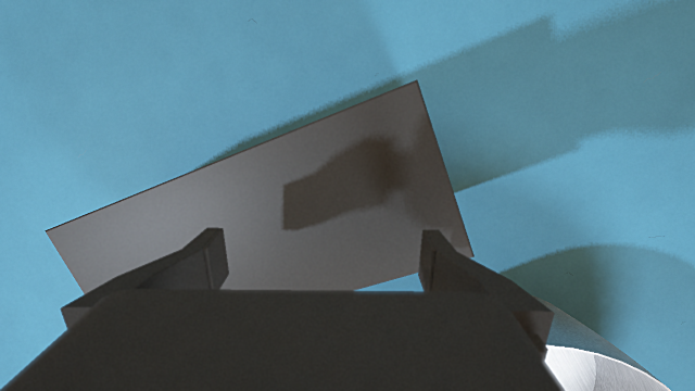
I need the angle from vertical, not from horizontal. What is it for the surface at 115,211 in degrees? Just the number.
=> 89
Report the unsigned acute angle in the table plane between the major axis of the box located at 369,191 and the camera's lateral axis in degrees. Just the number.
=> 21
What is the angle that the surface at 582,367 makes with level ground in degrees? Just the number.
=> 0
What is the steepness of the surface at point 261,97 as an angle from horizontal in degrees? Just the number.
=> 0
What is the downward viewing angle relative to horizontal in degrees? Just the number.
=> 73
